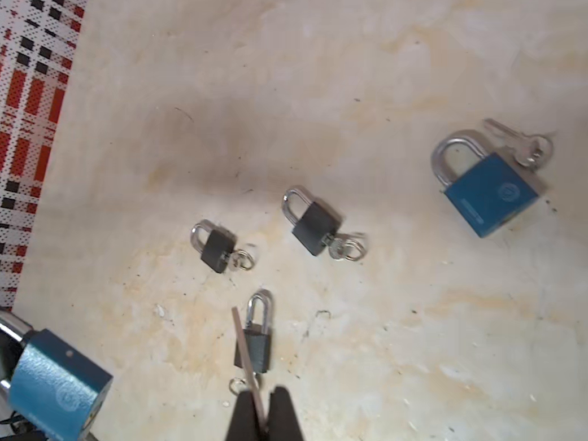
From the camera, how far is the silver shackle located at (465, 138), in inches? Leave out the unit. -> 9.9
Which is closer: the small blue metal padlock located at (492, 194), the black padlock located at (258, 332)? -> small blue metal padlock
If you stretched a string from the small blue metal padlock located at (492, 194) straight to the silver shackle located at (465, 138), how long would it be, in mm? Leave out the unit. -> 45
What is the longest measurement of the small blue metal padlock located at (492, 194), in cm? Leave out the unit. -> 6.6
